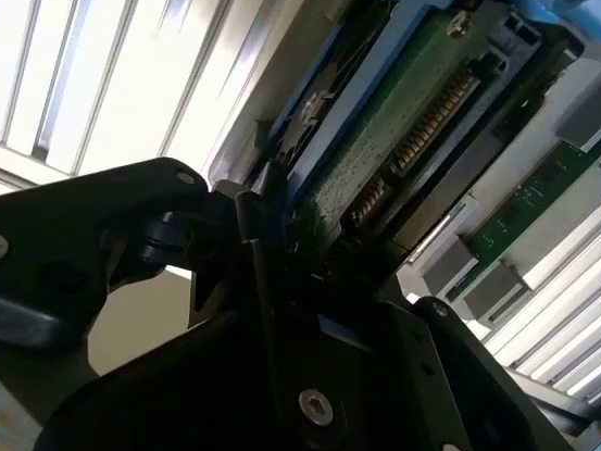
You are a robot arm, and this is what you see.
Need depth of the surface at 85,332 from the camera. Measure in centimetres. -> Approximately 6.7 centimetres.
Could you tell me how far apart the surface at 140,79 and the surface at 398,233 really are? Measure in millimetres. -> Best guess: 179 millimetres.
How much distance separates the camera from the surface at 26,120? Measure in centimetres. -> It's roughly 23.3 centimetres from the lens.
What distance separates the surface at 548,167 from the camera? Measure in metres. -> About 0.238 metres from the camera.
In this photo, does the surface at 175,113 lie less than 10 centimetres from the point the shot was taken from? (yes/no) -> No.
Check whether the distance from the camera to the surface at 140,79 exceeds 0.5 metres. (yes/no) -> No.
